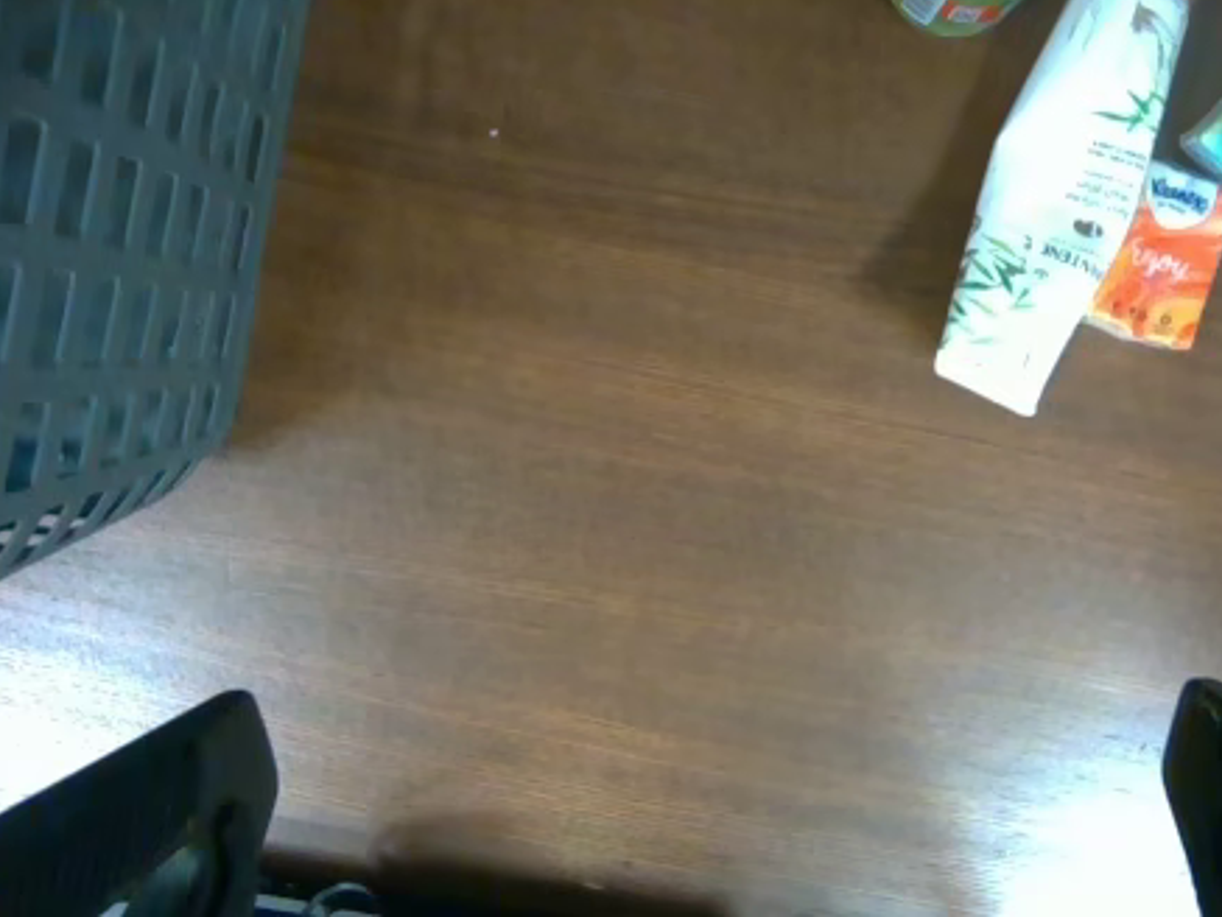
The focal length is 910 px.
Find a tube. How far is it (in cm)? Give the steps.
Position in the image: (1080, 130)
Endpoints: (1004, 130), (1146, 182)
Apparent span = sqrt((1146 - 1004)^2 + (182 - 130)^2) = 151 px
True span ≈ 6.4 cm
Depth = focal length * true span / apparent span = 910 * 6.4 / 151 = 38.6 cm
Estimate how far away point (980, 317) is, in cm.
38.6
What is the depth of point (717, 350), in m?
0.419
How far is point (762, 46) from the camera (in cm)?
41.4
